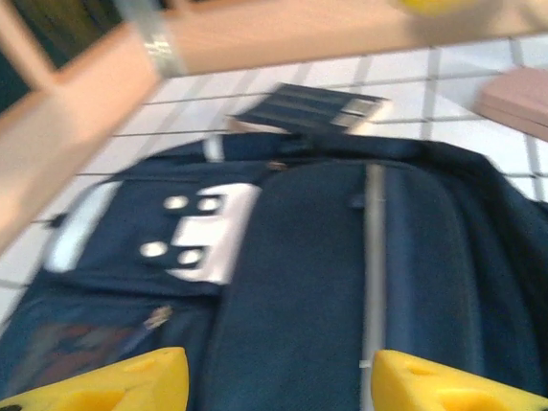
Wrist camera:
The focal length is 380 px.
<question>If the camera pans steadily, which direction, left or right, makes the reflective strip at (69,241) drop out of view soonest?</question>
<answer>Right</answer>
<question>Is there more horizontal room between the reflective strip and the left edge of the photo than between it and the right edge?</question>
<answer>No</answer>
